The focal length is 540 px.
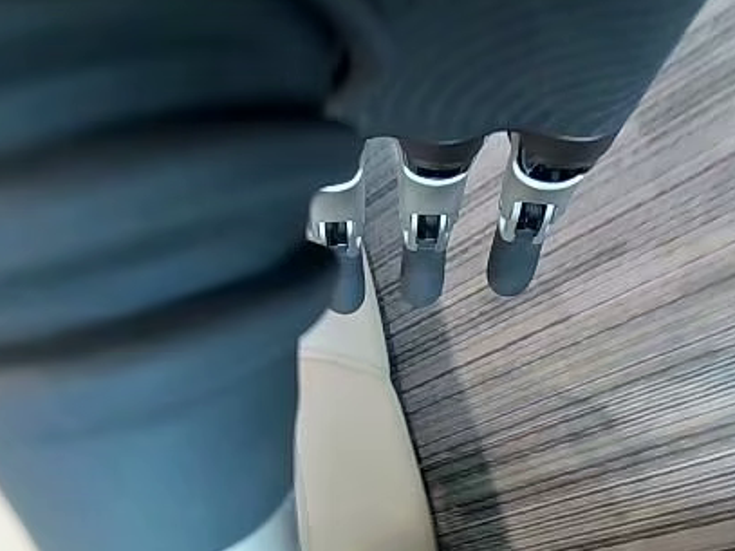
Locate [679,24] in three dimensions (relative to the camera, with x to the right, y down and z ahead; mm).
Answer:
(43, -34, 79)

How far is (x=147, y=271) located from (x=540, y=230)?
0.416 feet

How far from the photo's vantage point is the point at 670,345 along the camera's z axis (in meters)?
0.352

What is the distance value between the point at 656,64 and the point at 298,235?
6.1cm

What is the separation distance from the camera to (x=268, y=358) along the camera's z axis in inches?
2.52

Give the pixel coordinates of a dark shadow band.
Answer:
(450,486)

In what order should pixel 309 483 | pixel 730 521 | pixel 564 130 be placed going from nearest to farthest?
pixel 564 130, pixel 730 521, pixel 309 483

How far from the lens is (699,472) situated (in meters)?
0.322

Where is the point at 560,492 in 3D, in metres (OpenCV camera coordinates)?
(0.138, 0.154, 0.367)

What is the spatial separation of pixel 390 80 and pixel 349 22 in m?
0.017

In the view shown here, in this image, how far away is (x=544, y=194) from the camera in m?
0.142

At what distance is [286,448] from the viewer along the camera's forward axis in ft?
0.240

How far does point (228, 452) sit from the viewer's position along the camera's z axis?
6.3cm

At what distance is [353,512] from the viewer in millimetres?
384

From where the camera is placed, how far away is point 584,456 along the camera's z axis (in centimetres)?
36.4

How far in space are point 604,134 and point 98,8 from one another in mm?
85

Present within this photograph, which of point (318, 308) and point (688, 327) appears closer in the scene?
point (318, 308)

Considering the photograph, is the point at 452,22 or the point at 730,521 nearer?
the point at 452,22
